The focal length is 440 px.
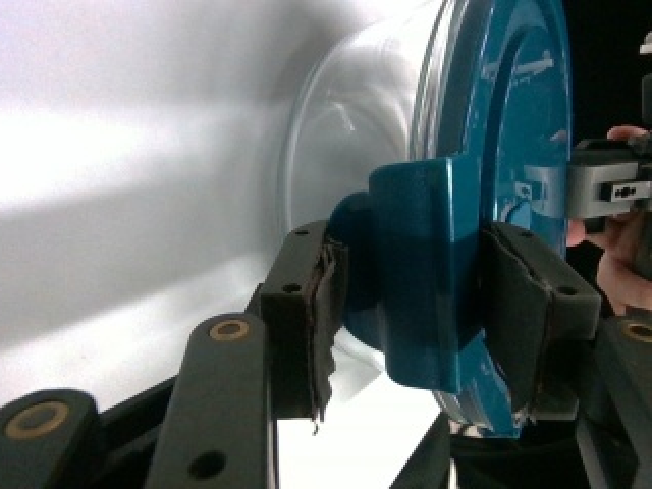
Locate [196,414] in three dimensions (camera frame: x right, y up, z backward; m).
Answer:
(-0.015, -0.020, -0.054)

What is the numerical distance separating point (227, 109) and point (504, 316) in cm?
10.5

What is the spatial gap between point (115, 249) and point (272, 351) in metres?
0.06

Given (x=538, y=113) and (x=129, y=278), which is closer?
(x=129, y=278)

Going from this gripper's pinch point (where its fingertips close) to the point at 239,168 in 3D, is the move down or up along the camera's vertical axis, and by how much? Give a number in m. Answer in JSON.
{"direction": "up", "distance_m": 0.031}

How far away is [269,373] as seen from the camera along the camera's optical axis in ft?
0.21

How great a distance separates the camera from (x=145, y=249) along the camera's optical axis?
119 millimetres

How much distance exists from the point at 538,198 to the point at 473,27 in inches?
3.49

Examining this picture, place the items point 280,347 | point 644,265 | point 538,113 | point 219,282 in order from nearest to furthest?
point 280,347 → point 219,282 → point 538,113 → point 644,265

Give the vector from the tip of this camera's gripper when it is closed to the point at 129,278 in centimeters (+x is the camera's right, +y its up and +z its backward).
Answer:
(-7.0, -0.2, -0.4)

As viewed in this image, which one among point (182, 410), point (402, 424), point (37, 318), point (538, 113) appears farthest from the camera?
point (402, 424)

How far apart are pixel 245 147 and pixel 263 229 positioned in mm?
27

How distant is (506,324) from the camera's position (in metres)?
0.09

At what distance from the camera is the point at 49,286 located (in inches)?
4.02

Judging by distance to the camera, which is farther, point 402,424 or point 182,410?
point 402,424

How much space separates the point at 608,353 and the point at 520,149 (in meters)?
0.10

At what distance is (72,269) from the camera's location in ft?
0.35

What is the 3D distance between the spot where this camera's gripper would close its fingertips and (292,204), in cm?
6.2

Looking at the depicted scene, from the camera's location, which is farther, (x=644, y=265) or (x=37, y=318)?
(x=644, y=265)

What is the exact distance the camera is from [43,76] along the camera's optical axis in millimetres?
105

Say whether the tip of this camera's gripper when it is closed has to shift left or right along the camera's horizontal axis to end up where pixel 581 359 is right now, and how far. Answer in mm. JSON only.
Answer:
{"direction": "right", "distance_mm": 21}

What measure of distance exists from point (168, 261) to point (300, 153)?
0.06 meters

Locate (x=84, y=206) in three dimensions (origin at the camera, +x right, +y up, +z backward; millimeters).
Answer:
(-56, 9, -109)

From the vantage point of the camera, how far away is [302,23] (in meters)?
0.17

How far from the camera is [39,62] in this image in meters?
0.10

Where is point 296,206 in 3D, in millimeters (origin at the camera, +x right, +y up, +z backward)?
(-10, 13, -159)

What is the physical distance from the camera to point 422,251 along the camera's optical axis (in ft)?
0.30
